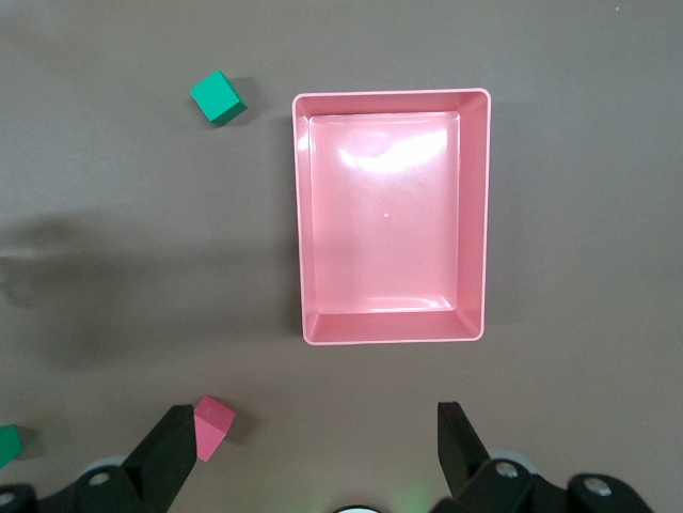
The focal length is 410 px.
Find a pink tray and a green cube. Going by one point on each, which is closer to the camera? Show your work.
Pink tray: pixel (392, 165), depth ~ 60.9 cm
Green cube: pixel (215, 93), depth ~ 54.5 cm
Depths: 54.5 < 60.9
Answer: green cube
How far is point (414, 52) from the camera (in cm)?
58.0
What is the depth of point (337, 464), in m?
0.703
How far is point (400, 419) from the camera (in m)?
0.686
